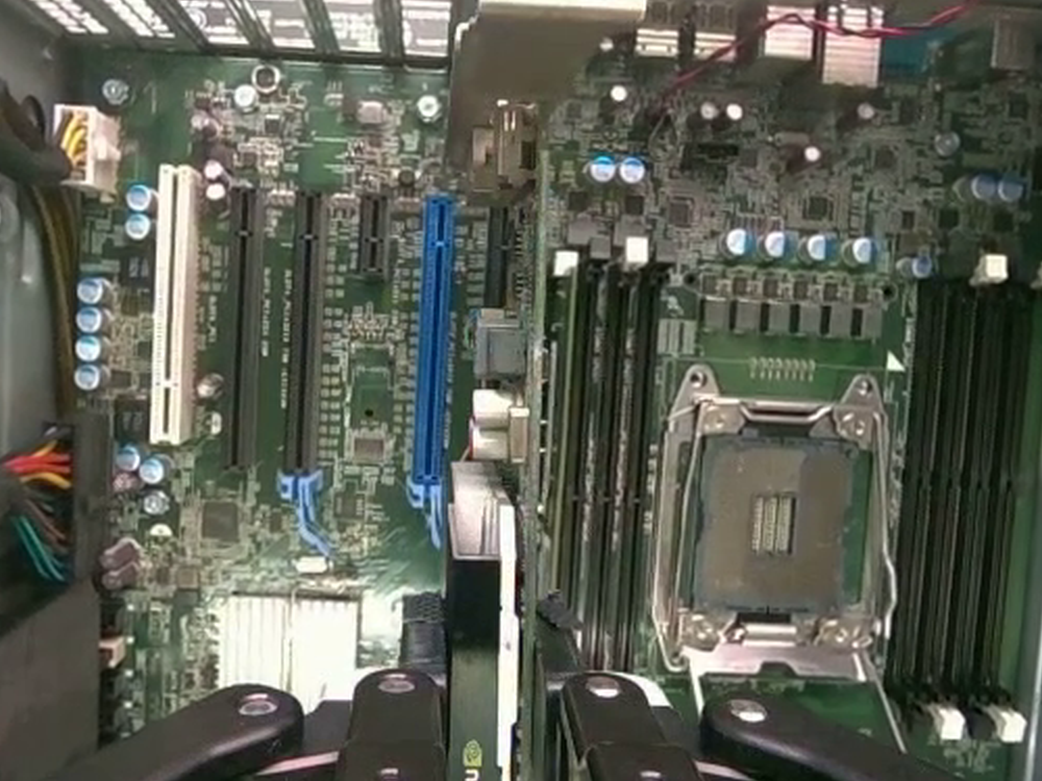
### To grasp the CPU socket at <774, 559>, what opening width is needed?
About 7.8 centimeters.

